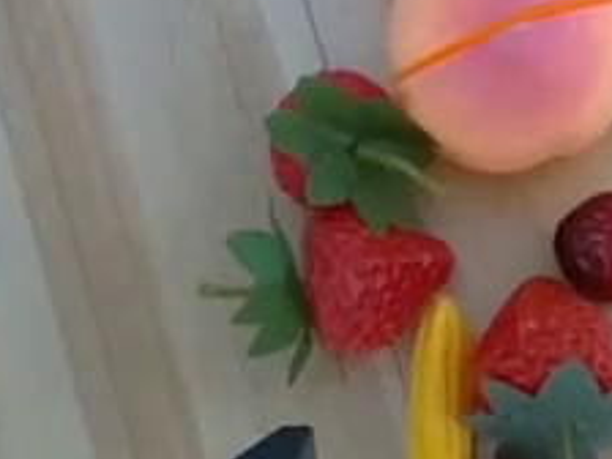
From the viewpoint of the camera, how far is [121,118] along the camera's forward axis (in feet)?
0.785

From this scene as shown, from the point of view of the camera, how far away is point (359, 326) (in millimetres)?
183

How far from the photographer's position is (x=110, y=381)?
0.718ft

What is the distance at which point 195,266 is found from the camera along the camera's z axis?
222 mm

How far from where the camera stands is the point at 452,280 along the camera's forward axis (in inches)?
8.01

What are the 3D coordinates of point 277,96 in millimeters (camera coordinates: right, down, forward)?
(-6, -32, 229)

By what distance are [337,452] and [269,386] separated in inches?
0.88

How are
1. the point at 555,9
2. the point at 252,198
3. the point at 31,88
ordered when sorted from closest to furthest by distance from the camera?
the point at 555,9 → the point at 252,198 → the point at 31,88

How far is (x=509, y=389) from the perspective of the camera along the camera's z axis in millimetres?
164

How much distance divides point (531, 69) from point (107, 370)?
0.121 meters

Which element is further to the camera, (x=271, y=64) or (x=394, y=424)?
(x=271, y=64)

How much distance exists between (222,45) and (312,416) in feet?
0.322

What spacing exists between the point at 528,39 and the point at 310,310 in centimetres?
7.0

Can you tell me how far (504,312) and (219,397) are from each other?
0.237ft

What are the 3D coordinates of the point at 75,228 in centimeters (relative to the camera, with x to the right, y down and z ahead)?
(-5.6, 0.0, 23.4)

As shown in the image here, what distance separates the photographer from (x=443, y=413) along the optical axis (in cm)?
18.3

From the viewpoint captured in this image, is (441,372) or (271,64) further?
(271,64)

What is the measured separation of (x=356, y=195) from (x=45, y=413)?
0.311 feet

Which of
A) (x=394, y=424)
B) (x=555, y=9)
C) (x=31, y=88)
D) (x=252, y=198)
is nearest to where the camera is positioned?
(x=555, y=9)

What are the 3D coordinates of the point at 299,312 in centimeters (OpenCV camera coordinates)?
(-0.1, 1.8, 19.0)

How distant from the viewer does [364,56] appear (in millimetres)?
226

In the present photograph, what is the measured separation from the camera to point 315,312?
18.6 cm

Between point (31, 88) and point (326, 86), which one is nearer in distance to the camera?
point (326, 86)
